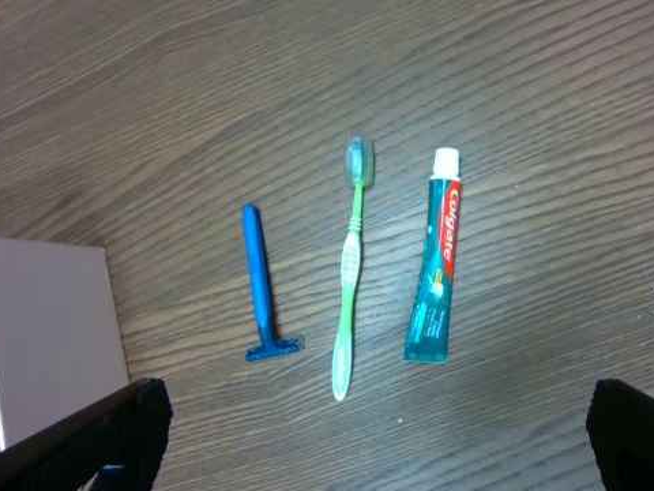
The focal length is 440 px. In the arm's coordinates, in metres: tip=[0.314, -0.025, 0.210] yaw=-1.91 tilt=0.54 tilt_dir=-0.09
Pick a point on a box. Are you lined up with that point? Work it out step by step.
Box: at (32, 353)
Going straight down, the gripper lands at: (419, 325)
Gap right in the image ≈ -0.252 m
Gap up in the image ≈ -0.020 m
Image right, in the arm's axes = (cos(yaw), sin(yaw)) = (cos(-1.91), sin(-1.91)) = (-0.333, -0.943)
Image up, in the arm's axes = (-sin(yaw), cos(yaw)) = (0.943, -0.333)
Move = gap right × image right + gap up × image up = -0.252 × (-0.333, -0.943) + (-0.020) × (0.943, -0.333) = (0.065, 0.244) m
Goal = tip + move = (0.314, -0.025) + (0.065, 0.244) = (0.379, 0.219) m
Distance to move = √(0.065² + 0.244²) = 0.253 m
Lined up (within 0.02 m)? 0.253 ≥ 0.02, so no
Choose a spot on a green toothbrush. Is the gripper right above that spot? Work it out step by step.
Green toothbrush: at (359, 154)
Going straight down, the gripper lands at: (419, 325)
Gap right in the image ≈ -0.042 m
Gap up in the image ≈ 0.119 m
Image right, in the arm's axes = (cos(yaw), sin(yaw)) = (cos(-1.91), sin(-1.91)) = (-0.333, -0.943)
Image up, in the arm's axes = (-sin(yaw), cos(yaw)) = (0.943, -0.333)
Move = gap right × image right + gap up × image up = -0.042 × (-0.333, -0.943) + 0.119 × (0.943, -0.333) = (0.126, 0.000) m
Goal = tip + move = (0.314, -0.025) + (0.126, 0.000) = (0.440, -0.025) m
Distance to move = √(0.126² + 0.000²) = 0.126 m
Lined up (within 0.02 m)? 0.126 ≥ 0.02, so no
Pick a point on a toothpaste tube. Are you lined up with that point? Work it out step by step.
Toothpaste tube: at (425, 349)
Going straight down, the gripper lands at: (419, 325)
Gap right in the image ≈ 0.004 m
Gap up in the image ≈ -0.017 m
Image right, in the arm's axes = (cos(yaw), sin(yaw)) = (cos(-1.91), sin(-1.91)) = (-0.333, -0.943)
Image up, in the arm's axes = (-sin(yaw), cos(yaw)) = (0.943, -0.333)
Move = gap right × image right + gap up × image up = 0.004 × (-0.333, -0.943) + (-0.017) × (0.943, -0.333) = (-0.017, 0.002) m
Goal = tip + move = (0.314, -0.025) + (-0.017, 0.002) = (0.297, -0.023) m
Distance to move = √((-0.017)² + 0.002²) = 0.017 m
Lined up (within 0.02 m)? 0.017 < 0.02, so yes
